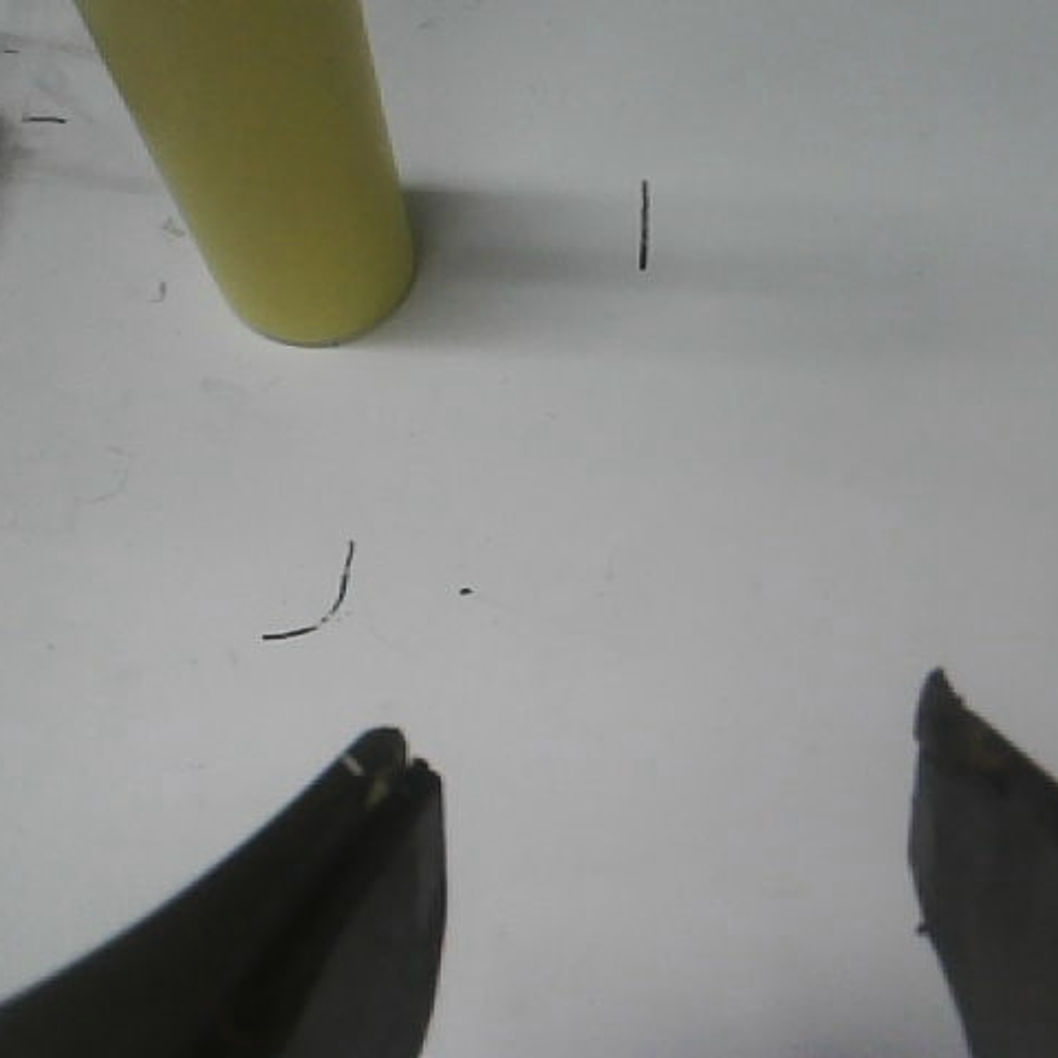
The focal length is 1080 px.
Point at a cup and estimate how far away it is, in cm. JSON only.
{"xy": [252, 100], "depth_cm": 25.3}
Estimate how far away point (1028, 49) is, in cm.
42.2
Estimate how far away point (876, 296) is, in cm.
36.7
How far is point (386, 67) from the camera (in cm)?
39.9
